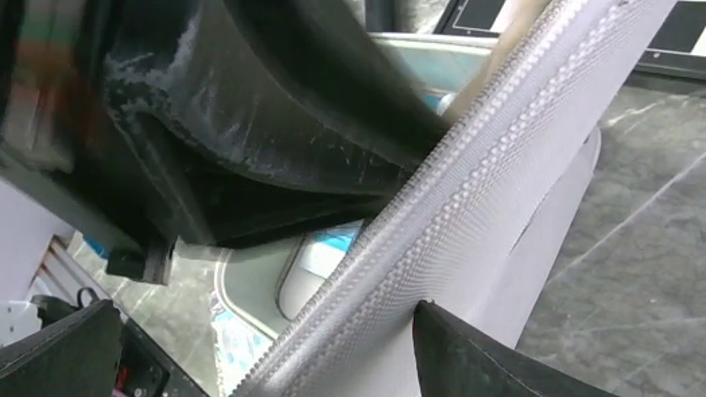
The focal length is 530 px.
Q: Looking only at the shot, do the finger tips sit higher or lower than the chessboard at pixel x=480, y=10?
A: lower
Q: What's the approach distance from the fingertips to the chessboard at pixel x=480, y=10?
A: about 0.351m
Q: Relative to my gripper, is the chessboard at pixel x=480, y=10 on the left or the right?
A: right
